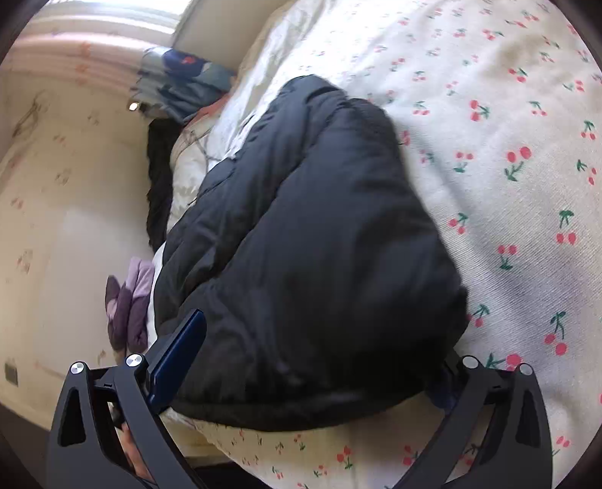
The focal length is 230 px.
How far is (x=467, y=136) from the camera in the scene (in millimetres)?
125

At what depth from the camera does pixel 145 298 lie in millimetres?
643

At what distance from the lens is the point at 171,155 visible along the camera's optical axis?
978 millimetres

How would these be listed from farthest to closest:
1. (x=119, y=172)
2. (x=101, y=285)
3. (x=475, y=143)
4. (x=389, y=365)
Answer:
(x=119, y=172) > (x=101, y=285) > (x=475, y=143) > (x=389, y=365)

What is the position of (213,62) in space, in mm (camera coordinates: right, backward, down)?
(-430, -847, -907)

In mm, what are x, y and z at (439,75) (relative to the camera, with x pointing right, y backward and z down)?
(130, -148, -159)

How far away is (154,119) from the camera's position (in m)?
0.982

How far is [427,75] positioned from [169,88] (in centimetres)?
119.8

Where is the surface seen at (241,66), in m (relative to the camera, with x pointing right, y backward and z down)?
(-0.266, -0.809, -0.803)

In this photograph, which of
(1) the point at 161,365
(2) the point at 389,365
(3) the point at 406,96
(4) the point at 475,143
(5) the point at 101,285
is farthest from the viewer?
(5) the point at 101,285

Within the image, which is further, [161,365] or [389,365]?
[389,365]

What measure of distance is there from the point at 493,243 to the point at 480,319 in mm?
44

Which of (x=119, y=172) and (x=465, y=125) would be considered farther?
(x=119, y=172)

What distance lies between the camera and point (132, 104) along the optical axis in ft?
2.991

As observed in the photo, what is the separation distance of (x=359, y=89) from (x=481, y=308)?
274mm

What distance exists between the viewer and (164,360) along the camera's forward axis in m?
0.070

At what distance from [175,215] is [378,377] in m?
1.052

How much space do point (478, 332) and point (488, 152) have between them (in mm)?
115

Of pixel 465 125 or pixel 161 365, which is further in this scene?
pixel 465 125

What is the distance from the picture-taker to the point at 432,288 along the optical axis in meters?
0.085

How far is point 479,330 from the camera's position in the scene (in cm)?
9.7

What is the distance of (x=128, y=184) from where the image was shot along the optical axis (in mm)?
1079
